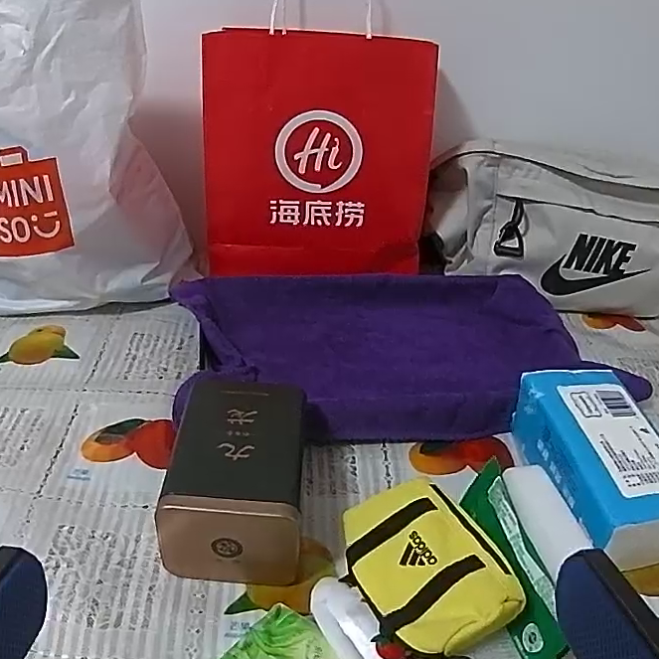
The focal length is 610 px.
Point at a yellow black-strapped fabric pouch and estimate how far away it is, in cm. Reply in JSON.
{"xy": [437, 587], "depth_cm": 28.8}
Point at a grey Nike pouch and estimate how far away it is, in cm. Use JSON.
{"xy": [602, 233], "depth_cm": 61.1}
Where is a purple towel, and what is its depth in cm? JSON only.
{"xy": [393, 358], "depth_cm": 55.3}
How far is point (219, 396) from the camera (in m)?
0.402
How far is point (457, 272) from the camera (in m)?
0.671
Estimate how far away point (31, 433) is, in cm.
44.8
